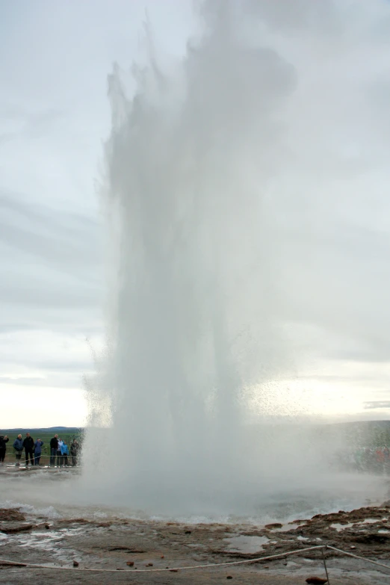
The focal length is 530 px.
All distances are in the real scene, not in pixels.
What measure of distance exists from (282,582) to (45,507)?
7.70 meters

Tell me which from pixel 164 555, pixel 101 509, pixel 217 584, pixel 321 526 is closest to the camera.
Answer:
pixel 217 584

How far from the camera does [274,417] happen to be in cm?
2017

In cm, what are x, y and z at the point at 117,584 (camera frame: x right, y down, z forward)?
(-99, 375, 686)

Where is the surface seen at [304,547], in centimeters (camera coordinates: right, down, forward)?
(181, 421, 882)

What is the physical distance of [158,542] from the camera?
9.34 meters

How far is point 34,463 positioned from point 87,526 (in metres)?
16.4

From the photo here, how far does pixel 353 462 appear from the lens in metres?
22.8

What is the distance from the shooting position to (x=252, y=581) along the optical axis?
275 inches

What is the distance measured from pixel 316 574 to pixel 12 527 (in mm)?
6319

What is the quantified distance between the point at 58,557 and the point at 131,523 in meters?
2.85

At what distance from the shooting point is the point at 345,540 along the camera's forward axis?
9094mm

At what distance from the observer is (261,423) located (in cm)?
1912

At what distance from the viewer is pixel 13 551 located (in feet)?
29.2

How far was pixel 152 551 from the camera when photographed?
8.71 m

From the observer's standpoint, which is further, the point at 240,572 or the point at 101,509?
the point at 101,509

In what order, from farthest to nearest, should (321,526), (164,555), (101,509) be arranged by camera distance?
(101,509) > (321,526) > (164,555)

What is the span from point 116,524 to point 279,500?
437cm

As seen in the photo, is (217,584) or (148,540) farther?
(148,540)

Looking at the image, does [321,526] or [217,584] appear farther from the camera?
[321,526]

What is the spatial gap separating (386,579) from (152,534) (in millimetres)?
4475

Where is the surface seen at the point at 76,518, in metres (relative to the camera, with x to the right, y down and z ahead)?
(-2.55, 4.87, 11.50)

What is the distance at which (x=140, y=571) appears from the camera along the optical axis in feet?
24.6
